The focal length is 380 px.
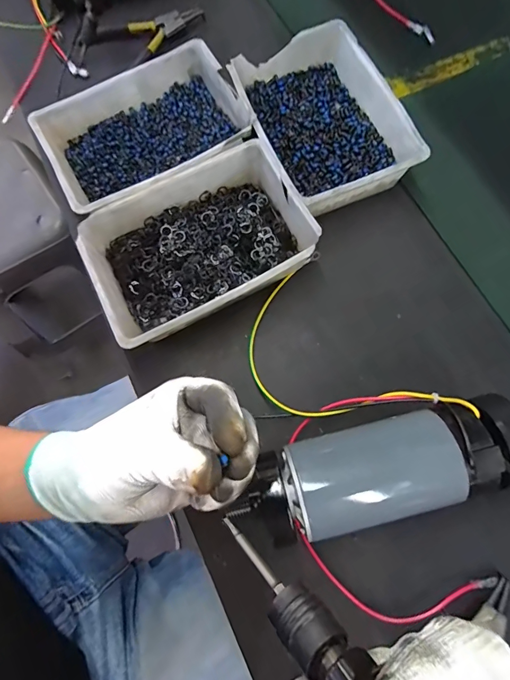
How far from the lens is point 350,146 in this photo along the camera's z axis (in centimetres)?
42.3

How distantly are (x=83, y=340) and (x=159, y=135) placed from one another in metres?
0.72

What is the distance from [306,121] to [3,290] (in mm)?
674

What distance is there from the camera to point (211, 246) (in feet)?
1.26

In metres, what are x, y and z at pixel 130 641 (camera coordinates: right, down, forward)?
(-0.139, 0.337, 0.429)

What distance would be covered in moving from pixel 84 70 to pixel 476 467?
61.3cm

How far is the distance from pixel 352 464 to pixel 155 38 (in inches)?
22.09

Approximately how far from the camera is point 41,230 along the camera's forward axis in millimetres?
761

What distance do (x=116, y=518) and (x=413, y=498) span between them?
0.684 feet

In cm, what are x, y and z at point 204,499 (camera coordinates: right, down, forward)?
(-2.9, 9.1, 21.8)

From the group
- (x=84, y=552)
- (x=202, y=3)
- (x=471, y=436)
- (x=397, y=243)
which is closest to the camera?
(x=471, y=436)

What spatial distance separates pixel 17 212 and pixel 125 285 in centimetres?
54.7

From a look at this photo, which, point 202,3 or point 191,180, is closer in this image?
point 191,180

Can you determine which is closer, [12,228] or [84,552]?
[84,552]

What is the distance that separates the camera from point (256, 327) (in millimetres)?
375

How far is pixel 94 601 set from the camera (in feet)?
1.40

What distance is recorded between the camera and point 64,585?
1.412ft

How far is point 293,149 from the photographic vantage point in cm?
43.1

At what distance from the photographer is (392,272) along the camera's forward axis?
39.9cm

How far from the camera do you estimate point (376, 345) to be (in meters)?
0.38

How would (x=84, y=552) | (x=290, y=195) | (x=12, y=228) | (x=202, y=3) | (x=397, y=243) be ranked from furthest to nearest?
1. (x=12, y=228)
2. (x=202, y=3)
3. (x=84, y=552)
4. (x=397, y=243)
5. (x=290, y=195)

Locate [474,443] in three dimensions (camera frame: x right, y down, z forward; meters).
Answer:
(0.156, 0.074, 0.273)

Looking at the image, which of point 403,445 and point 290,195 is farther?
point 290,195
